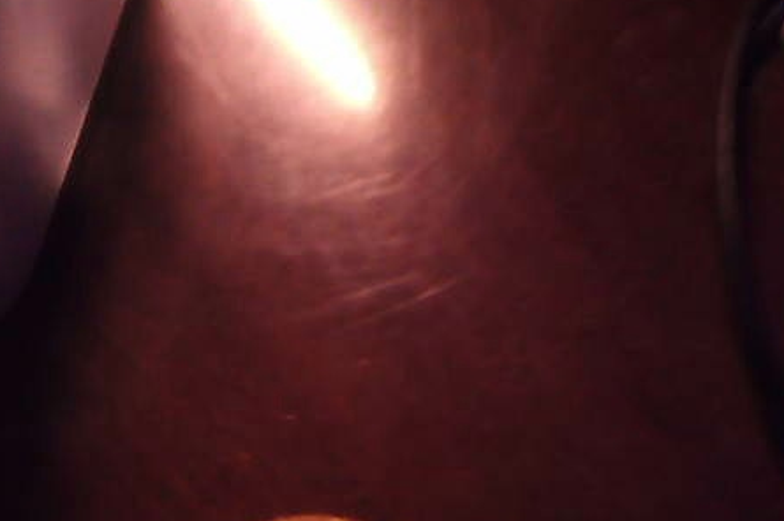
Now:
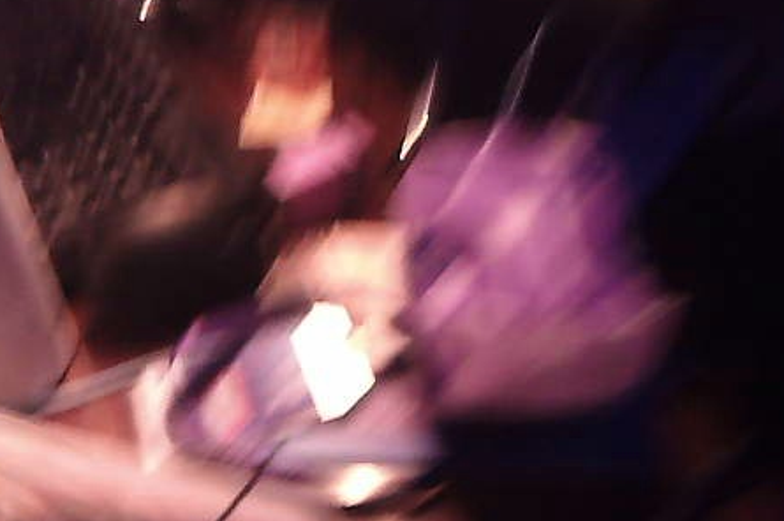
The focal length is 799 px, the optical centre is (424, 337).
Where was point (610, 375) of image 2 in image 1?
out of view
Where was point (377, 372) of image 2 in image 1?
out of view
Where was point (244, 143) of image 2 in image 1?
out of view
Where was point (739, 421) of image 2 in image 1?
out of view
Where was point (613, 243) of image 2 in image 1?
out of view
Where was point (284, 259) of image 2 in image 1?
out of view
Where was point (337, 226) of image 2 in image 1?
out of view
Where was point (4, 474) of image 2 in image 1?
out of view
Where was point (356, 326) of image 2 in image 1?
out of view
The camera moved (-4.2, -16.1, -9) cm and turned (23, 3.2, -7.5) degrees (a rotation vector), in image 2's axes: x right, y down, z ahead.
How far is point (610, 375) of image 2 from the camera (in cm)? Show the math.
Same point in image 1: out of view, so can't triangulate
Estimated depth ≈ 37.5 cm
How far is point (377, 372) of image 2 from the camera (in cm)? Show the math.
Same point in image 1: out of view, so can't triangulate
Estimated depth ≈ 42.3 cm
